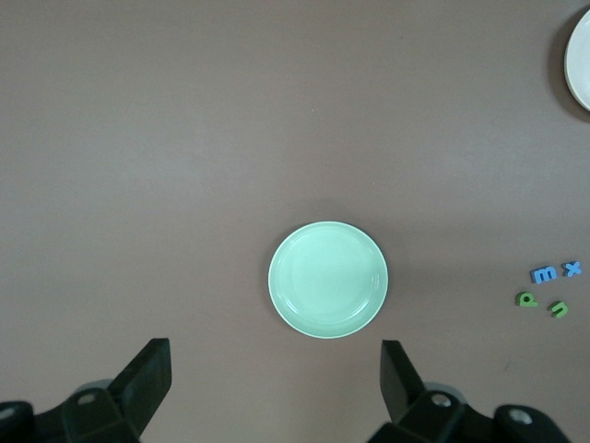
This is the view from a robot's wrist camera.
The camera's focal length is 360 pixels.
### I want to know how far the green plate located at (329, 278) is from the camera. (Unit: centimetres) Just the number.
62.0

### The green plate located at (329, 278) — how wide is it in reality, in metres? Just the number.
0.201

